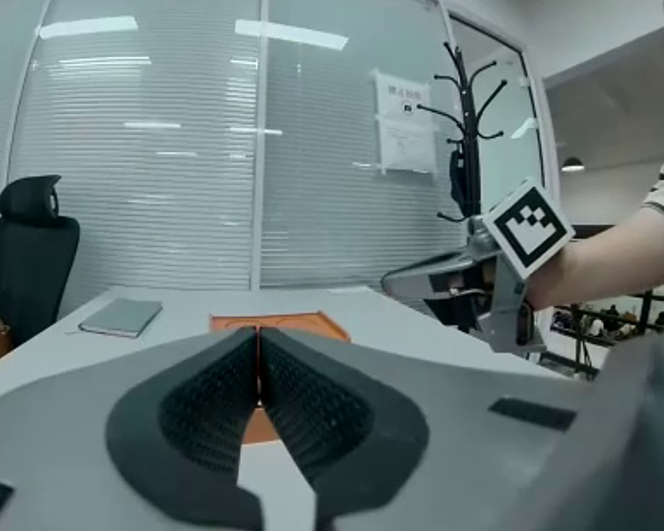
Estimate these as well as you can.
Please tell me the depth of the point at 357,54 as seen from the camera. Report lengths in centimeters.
100.4
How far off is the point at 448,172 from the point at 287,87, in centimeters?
91.2
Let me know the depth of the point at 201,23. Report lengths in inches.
27.5
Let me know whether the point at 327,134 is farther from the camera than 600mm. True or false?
True
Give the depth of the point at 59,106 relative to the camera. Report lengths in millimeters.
540
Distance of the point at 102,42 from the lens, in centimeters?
54.3
